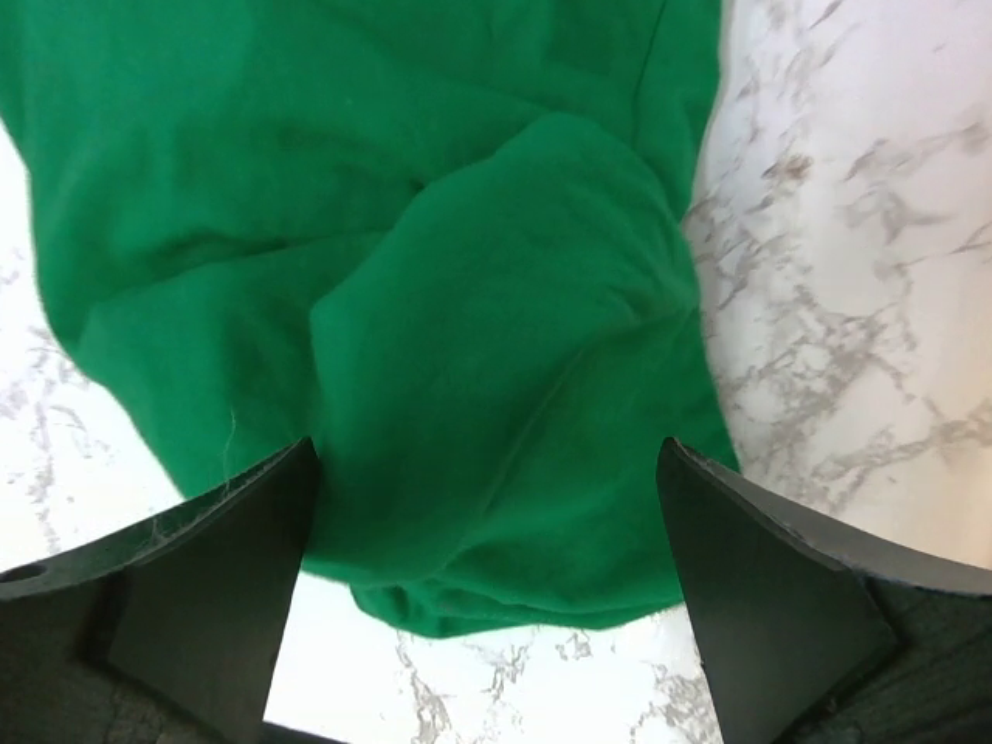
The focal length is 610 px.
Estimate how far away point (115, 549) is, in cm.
8.5
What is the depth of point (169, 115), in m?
0.162
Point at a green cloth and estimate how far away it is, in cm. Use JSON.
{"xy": [456, 244], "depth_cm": 13.3}
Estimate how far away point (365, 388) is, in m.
0.130
